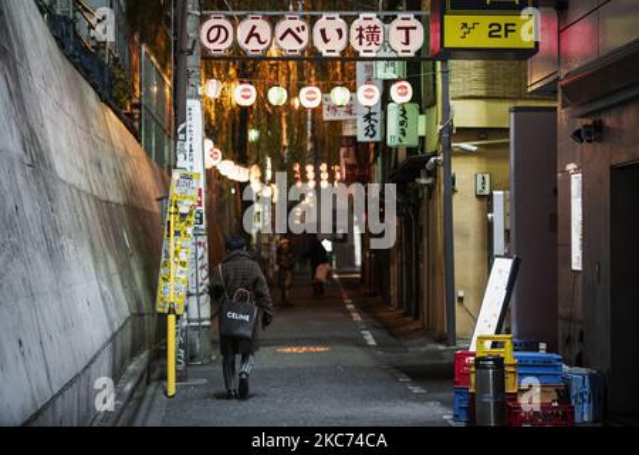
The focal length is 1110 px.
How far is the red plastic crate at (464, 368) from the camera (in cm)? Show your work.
Edge pixels: (464, 349), (462, 387)
True size ~ 42.2 cm
Size in pixels = sqrt((464 - 462)**2 + (387 - 349)**2) = 38 px
Distance = focal length * true size / size in pixels = 1110 * 42.2 / 38 = 1232.7 cm
